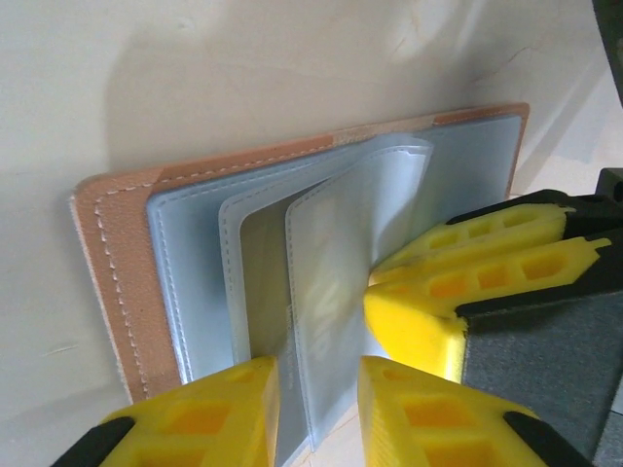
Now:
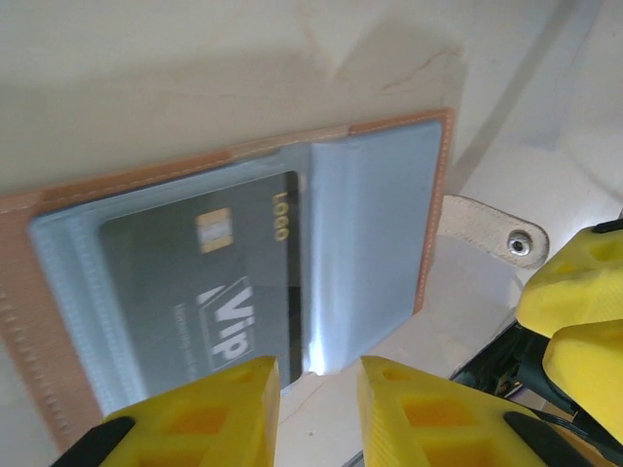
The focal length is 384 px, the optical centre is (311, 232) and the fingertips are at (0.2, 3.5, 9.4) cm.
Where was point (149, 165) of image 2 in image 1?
[262, 147]
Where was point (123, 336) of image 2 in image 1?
[215, 328]
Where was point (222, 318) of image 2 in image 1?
[318, 314]
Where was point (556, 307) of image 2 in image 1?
out of view
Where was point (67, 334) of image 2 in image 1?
[166, 323]
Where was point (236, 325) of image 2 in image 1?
[325, 321]
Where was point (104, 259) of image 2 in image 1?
[210, 244]
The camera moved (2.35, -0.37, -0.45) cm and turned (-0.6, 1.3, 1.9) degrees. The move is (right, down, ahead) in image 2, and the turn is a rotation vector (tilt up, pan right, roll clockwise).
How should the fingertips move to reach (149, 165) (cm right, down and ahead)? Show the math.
Same point in image 1: (262, 147)
Lens distortion: small
Without the rotation = (262, 147) rotated by (0.6, -1.3, -1.9) degrees = (250, 144)
Disparity in x = 250 - 149 = 101 px
Pixels from centre = 250 - 311 = -61 px
Depth = (focal length × move right - pixels from centre × move ahead) / disparity = (384 × 2.35 - (-61) × (-0.45)) / 101 = (902.4 - 27.45) / 101 = 874.95 / 101 = 8.7 cm
Right of the camera = (x - centre x) × depth / focal length = (149 - 311) × 8.7 / 384 = -3.7 cm
Down from the camera = (y - centre y) × depth / focal length = (165 - 232) × 8.7 / 384 = -1.5 cm
From the fingertips = (right, down, depth) - fingertips = (-3.7, -1.5, 8.7) - (0.2, 3.5, 9.4) = (-3.9, -5.0, -0.7) cm
If I closed now, would that point be between the fingertips? no
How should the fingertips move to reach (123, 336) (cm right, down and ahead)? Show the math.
Same point in image 1: (215, 328)
Lens distortion: small
Without the rotation = (215, 328) rotated by (0.6, -1.3, -1.9) degrees = (209, 328)
Disparity in x = 209 - 123 = 86 px
Pixels from centre = 209 - 311 = -102 px
Depth = (focal length × move right - pixels from centre × move ahead) / disparity = (384 × 2.35 - (-102) × (-0.45)) / 86 = (902.4 - 45.9) / 86 = 856.5 / 86 = 10.0 cm
Right of the camera = (x - centre x) × depth / focal length = (123 - 311) × 10.0 / 384 = -4.9 cm
Down from the camera = (y - centre y) × depth / focal length = (336 - 232) × 10.0 / 384 = 2.7 cm
From the fingertips = (right, down, depth) - fingertips = (-4.9, 2.7, 10.0) - (0.2, 3.5, 9.4) = (-5.1, -0.8, 0.6) cm
If I closed now, would that point be between the fingertips? no
